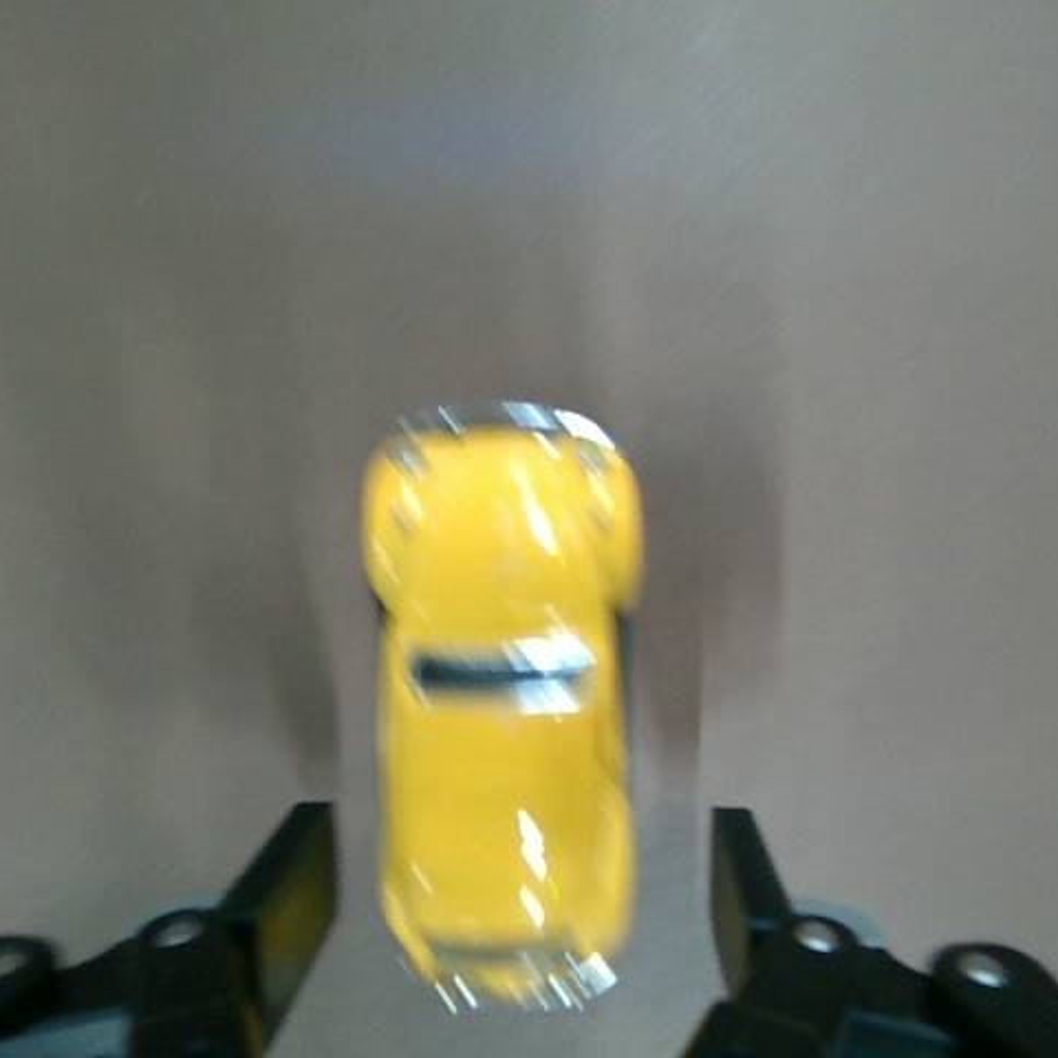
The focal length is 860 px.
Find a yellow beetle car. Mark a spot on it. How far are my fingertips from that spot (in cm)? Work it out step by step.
Where the fingertips would meet: pixel (529, 843), depth ~ 16.4 cm
Yellow beetle car: pixel (503, 519), depth ~ 12.9 cm
Forward = object depth - fingertip depth = 12.9 - 16.4 = -3.5 cm
Right of the fingertips ~ -0.1 cm
Down from the fingertips ~ -6.2 cm
Total distance = sqrt(forward**2 + right**2 + down**2) = sqrt((-3.5)**2 + (-0.1)**2 + (-6.2)**2) = 7.1 cm
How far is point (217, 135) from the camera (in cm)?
14.4
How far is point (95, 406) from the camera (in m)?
0.15
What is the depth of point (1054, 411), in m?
0.16
